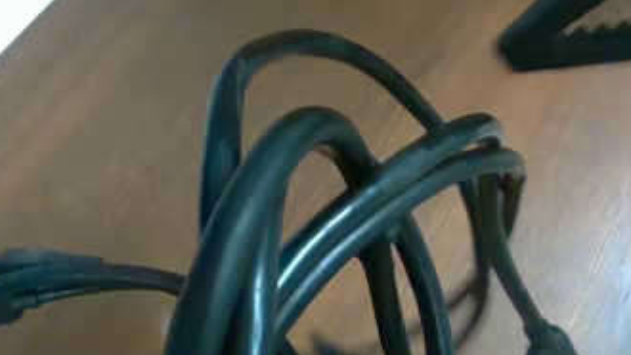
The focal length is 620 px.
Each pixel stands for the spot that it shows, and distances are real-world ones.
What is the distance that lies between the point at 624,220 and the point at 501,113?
0.421 feet

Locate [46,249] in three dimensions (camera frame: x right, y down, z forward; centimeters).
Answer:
(-23.1, 6.1, 50.5)

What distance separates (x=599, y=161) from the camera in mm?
530

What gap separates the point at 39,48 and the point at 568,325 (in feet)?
1.856

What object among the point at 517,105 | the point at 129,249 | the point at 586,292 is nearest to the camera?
the point at 586,292

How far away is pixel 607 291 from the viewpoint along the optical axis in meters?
0.468

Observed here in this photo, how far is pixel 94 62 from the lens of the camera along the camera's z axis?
627 mm

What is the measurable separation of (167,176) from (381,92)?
0.682ft

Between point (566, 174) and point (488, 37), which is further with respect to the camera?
point (488, 37)

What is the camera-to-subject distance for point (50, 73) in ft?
2.038

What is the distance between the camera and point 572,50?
19.5cm

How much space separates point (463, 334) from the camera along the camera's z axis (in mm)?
453

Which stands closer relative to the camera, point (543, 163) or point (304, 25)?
point (543, 163)

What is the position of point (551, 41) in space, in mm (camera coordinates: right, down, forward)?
(67, -39, 193)

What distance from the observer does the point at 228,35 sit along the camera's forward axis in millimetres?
635

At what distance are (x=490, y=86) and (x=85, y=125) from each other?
375 mm

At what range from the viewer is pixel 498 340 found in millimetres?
450

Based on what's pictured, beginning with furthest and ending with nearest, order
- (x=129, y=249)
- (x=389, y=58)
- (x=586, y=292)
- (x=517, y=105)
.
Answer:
(x=389, y=58), (x=517, y=105), (x=129, y=249), (x=586, y=292)

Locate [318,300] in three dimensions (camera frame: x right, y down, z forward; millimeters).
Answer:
(1, 93, 471)

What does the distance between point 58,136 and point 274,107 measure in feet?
0.690

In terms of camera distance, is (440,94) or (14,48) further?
(14,48)

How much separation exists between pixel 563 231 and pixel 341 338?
187 millimetres

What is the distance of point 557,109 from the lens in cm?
56.0
